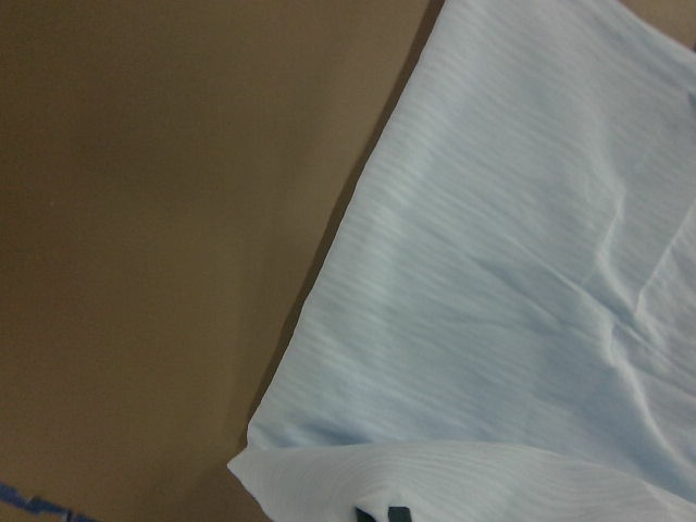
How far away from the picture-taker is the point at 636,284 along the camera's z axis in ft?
1.061

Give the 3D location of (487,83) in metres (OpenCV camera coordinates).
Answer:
(0.086, -0.111, 0.311)

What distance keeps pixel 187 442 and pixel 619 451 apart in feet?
0.896

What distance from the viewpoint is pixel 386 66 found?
306 mm

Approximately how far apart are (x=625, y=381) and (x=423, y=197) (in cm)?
17.7

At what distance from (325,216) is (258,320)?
0.247 ft

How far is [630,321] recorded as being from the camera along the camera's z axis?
32.5 cm

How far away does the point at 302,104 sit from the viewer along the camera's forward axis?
0.997ft

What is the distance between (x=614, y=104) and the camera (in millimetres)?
315

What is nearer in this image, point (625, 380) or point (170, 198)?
point (170, 198)

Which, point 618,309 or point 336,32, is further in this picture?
point 618,309

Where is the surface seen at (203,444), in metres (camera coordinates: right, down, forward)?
(-0.088, 0.110, 0.309)

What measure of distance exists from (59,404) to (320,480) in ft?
0.658

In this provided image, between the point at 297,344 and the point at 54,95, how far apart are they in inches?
8.03

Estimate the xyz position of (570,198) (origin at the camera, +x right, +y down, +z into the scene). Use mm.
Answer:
(139, -41, 318)

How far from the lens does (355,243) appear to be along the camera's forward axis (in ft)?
1.017

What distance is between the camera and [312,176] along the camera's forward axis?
307 millimetres

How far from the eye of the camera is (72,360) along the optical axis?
301mm

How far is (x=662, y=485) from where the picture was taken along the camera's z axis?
329 millimetres

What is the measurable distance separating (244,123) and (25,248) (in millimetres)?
148
